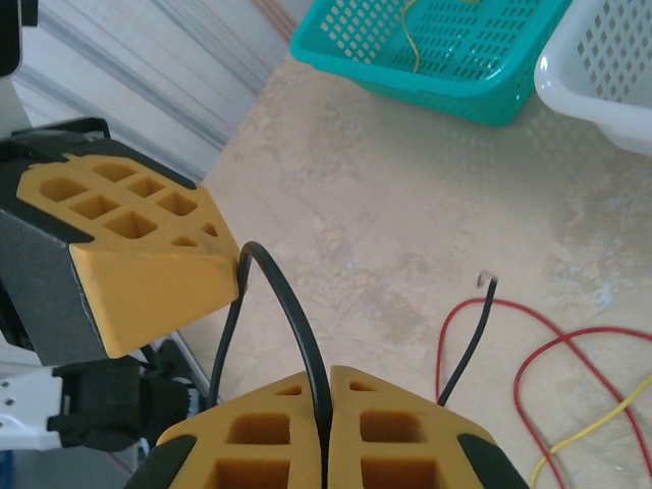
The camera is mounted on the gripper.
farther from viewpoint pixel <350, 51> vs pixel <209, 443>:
pixel <350, 51>
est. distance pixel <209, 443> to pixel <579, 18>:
32 centimeters
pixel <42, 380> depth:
36 centimeters
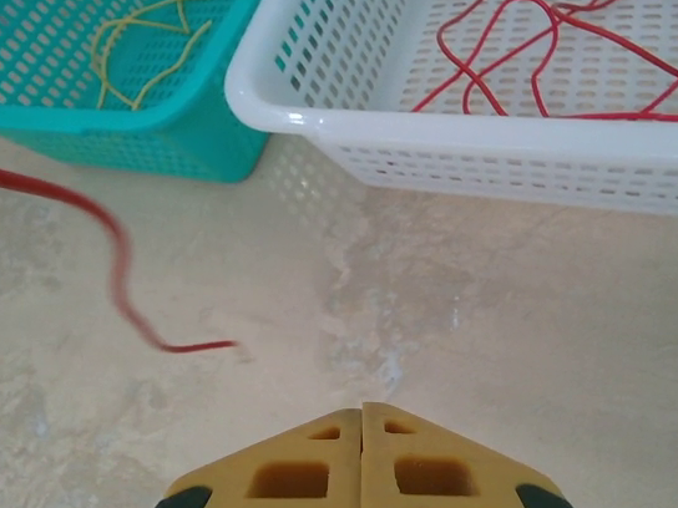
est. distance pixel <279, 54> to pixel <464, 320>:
17 centimeters
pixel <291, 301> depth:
29 centimeters
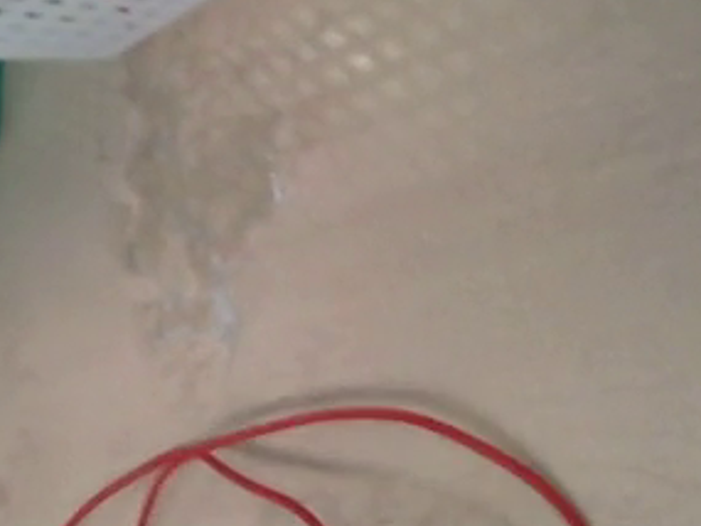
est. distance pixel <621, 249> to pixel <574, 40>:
5 centimeters
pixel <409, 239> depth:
27 centimeters
